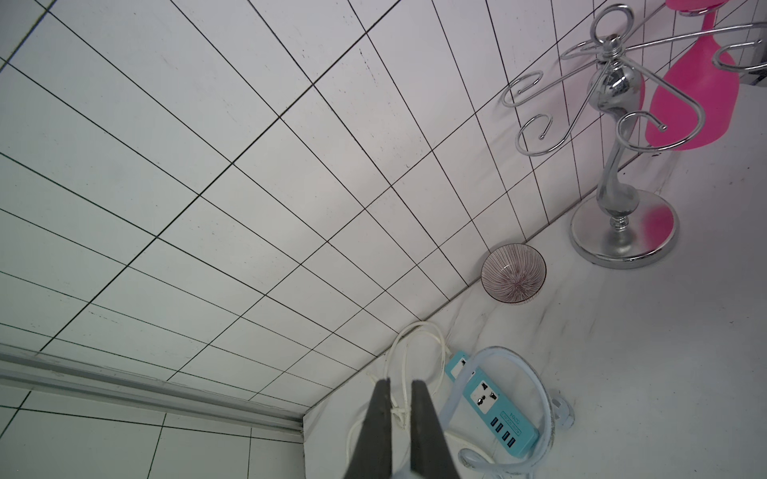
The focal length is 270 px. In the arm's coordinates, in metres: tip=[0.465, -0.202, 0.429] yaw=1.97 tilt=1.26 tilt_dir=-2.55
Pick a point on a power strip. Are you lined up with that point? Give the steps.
Power strip: at (512, 428)
Where the gripper would land if it went straight down: (557, 471)
Error right in the image ≈ -0.038 m
Error up in the image ≈ 0.045 m
Image right, in the arm's axes = (cos(yaw), sin(yaw)) = (cos(1.97), sin(1.97)) = (-0.389, 0.921)
Image up, in the arm's axes = (-sin(yaw), cos(yaw)) = (-0.921, -0.389)
Move = error right × image right + error up × image up = -0.038 × (-0.389, 0.921) + 0.045 × (-0.921, -0.389) = (-0.027, -0.053) m
New position = tip + move = (0.465, -0.202) + (-0.027, -0.053) = (0.438, -0.255) m
Length of the move = √((-0.027)² + (-0.053)²) = 0.059 m
Lined up (within 0.02 m)? 0.059 ≥ 0.02, so no
